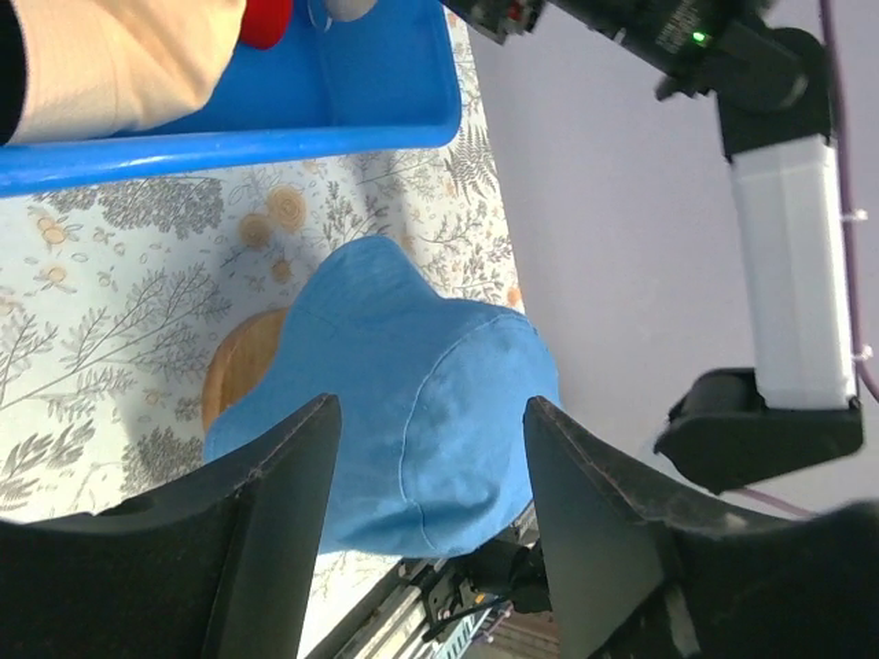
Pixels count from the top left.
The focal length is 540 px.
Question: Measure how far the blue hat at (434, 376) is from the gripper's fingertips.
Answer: 127 millimeters in a straight line.

